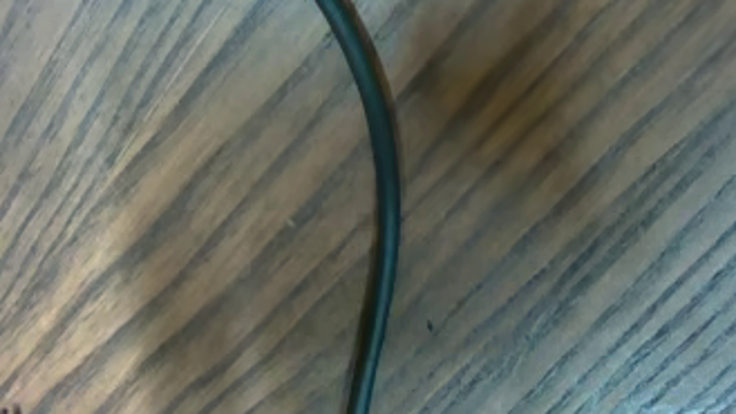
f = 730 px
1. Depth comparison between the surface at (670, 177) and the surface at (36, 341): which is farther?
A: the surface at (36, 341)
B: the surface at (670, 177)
A
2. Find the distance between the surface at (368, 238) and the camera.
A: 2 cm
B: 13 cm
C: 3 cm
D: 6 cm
B
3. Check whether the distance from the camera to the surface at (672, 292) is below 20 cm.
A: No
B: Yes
B
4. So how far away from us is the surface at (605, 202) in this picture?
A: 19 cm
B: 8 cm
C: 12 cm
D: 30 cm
C
